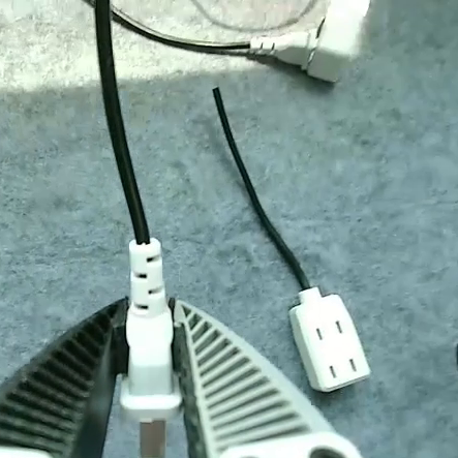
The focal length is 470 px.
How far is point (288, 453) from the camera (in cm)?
7.5
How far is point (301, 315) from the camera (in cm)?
26.9
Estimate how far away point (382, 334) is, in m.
0.283
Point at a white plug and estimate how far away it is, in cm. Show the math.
Position in the image: (326, 338)
Edge pixels: (309, 288), (343, 386)
Span in pixels = √((343 − 309)² + (386 − 288)²) = 104 px
Real span ≈ 5.7 cm
Distance from the camera = focal length × real span / span in pixels = 470 × 5.7 / 104 = 25.8 cm
